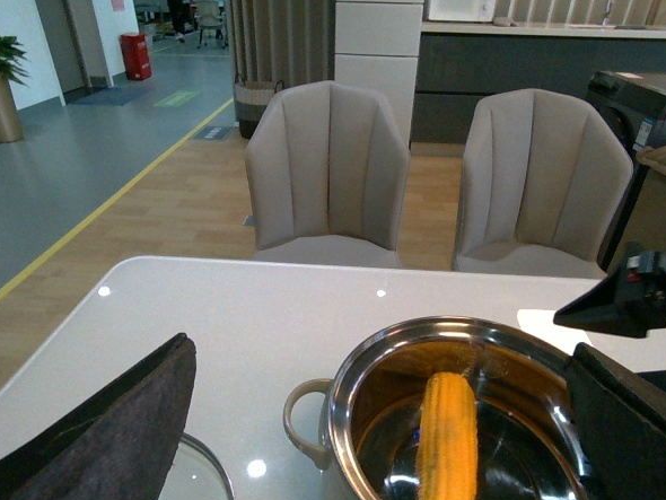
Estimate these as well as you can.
distance from camera to the pot at (344, 433) (cm): 34.2
point-to-point distance the pot at (344, 433)–the corn at (446, 438) (cm): 7.7
point (308, 101) compared to the corn at (446, 438), nearer: corn at (446, 438)
depth to point (540, 411) (cm): 40.4
point (68, 488) depth (cm): 6.1
